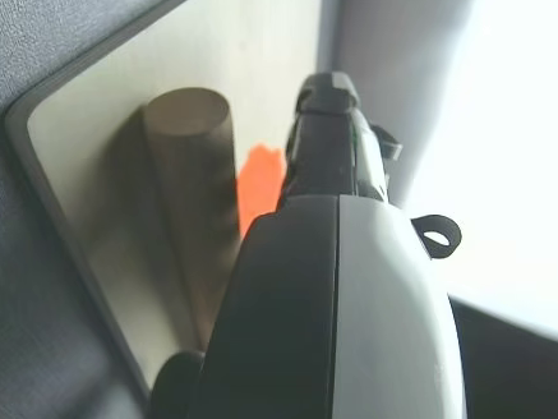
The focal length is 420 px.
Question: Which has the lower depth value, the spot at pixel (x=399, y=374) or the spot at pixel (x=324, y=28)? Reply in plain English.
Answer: Of the spot at pixel (x=399, y=374) and the spot at pixel (x=324, y=28), the camera is closer to the spot at pixel (x=399, y=374).

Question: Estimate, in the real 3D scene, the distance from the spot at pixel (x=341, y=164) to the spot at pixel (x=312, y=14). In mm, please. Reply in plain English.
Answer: The spot at pixel (x=341, y=164) and the spot at pixel (x=312, y=14) are 202 millimetres apart.

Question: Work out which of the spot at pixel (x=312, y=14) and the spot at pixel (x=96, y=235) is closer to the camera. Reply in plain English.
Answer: Of the two, the spot at pixel (x=312, y=14) and the spot at pixel (x=96, y=235), the one nearest the camera is the spot at pixel (x=96, y=235).

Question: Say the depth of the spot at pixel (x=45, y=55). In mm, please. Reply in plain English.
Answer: Measured from the camera, the spot at pixel (x=45, y=55) is 95 millimetres away.

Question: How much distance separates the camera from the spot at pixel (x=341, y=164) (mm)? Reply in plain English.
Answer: The camera is separated from the spot at pixel (x=341, y=164) by 93 millimetres.

